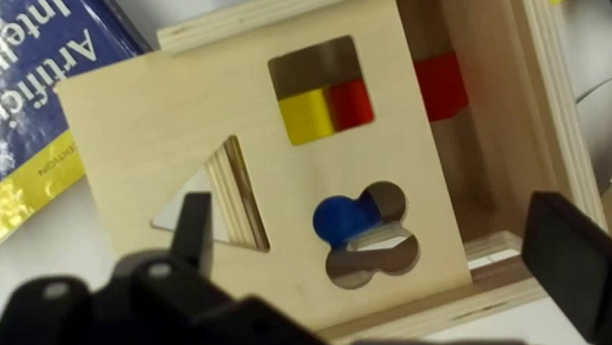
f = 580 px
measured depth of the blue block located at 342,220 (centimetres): 24.0
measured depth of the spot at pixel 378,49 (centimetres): 21.8
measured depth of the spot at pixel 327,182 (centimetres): 23.0
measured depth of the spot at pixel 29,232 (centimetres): 35.3
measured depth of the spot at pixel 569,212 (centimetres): 14.7
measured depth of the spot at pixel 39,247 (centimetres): 35.5
